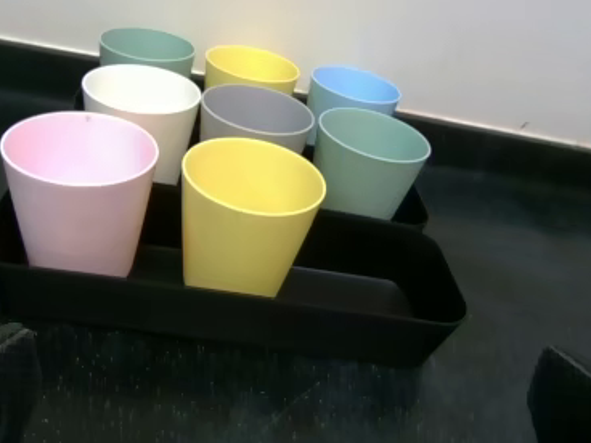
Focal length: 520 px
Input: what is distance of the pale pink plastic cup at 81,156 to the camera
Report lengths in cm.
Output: 29.6 cm
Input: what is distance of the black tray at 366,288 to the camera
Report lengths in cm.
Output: 35.3 cm
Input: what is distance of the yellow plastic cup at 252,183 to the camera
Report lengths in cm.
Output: 31.1 cm
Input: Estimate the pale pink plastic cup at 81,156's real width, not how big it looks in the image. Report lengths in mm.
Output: 66 mm
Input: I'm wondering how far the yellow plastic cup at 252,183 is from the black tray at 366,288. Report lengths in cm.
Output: 11.2 cm
